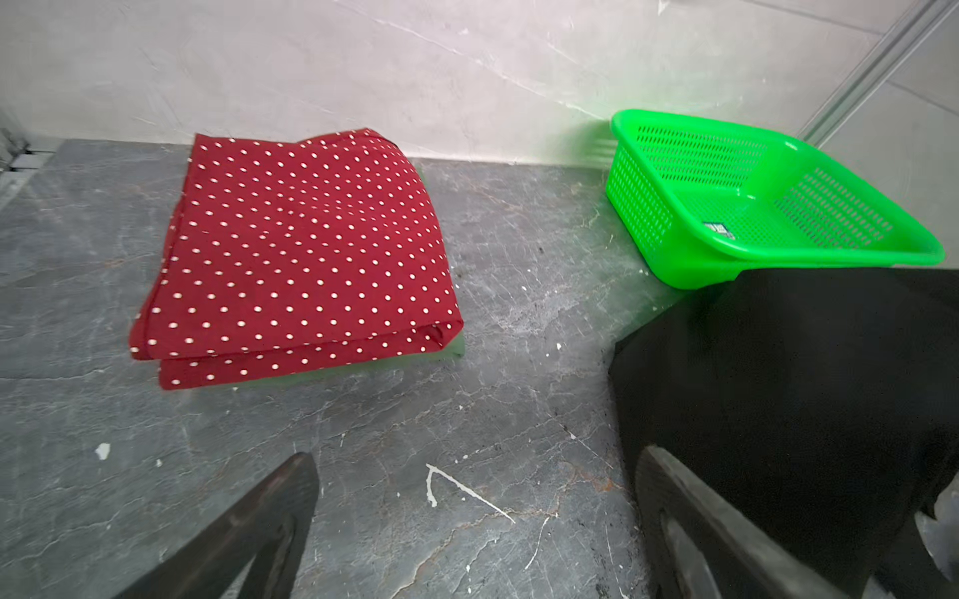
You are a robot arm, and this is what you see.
> Relative to the red polka-dot skirt @ (300, 248), which way, left or right in the camera view, is the gripper's sideways misalignment?
right
> Laying a cloth over one half of the frame, right or left, which half leaves the red polka-dot skirt @ (300, 248) uncovered?
right
